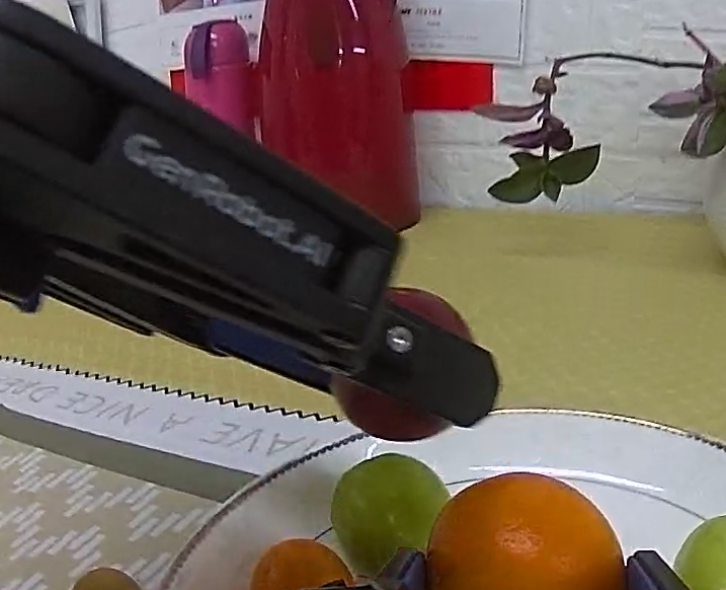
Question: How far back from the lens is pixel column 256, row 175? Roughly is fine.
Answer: about 102mm

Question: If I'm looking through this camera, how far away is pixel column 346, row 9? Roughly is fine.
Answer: about 585mm

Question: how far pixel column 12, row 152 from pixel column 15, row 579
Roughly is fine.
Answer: about 236mm

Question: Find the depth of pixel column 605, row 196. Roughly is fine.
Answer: about 638mm

